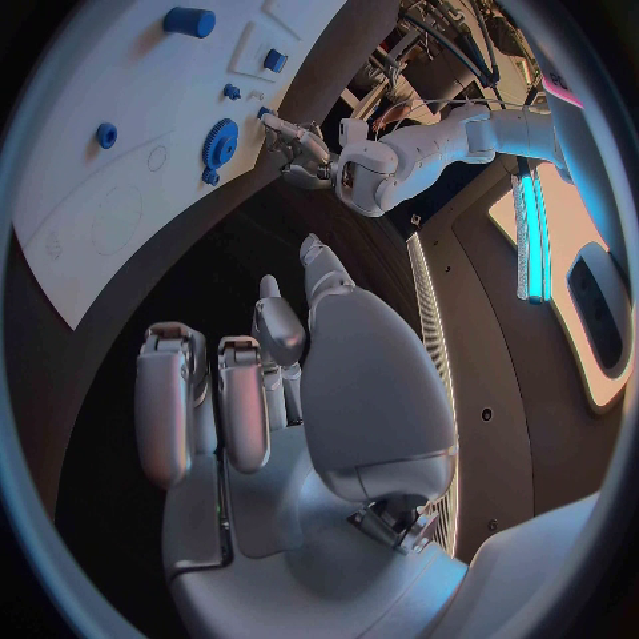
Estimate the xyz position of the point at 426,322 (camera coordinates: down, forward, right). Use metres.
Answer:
(0.029, 1.669, 1.179)

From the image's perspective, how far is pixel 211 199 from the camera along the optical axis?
27.1 centimetres

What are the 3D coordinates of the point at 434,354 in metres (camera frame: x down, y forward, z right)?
(0.257, 1.405, 1.093)

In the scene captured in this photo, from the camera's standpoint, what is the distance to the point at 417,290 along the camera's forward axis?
197.9 centimetres

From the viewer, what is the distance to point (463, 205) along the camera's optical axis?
1.749m

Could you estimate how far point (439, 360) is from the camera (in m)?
1.364

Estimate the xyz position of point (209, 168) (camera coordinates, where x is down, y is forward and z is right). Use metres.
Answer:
(-0.171, 0.194, -0.147)

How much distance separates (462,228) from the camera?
5.485 feet

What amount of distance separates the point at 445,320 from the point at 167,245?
6.580ft

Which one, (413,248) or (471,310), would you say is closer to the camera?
(471,310)

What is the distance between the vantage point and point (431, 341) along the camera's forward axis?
1.521 metres

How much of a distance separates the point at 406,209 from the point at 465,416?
8.050 ft

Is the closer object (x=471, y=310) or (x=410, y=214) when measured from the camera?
(x=471, y=310)

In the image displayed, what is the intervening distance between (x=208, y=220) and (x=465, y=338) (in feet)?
6.003

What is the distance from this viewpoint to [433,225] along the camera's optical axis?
2194mm

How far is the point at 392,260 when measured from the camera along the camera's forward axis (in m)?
1.738

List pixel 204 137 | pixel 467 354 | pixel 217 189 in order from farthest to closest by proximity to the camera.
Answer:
pixel 467 354 → pixel 217 189 → pixel 204 137

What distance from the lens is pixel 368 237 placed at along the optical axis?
150.6 cm

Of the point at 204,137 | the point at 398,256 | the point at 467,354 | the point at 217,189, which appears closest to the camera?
the point at 204,137

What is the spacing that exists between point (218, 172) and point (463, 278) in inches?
83.11

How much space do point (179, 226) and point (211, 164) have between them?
0.102 m
